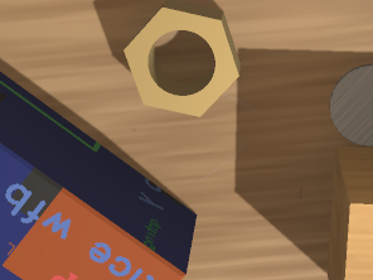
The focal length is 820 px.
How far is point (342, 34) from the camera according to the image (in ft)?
0.701

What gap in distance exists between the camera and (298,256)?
0.236 metres

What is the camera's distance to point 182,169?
0.230 m

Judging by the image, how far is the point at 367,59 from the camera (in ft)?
0.707

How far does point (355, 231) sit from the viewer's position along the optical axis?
18.9 centimetres
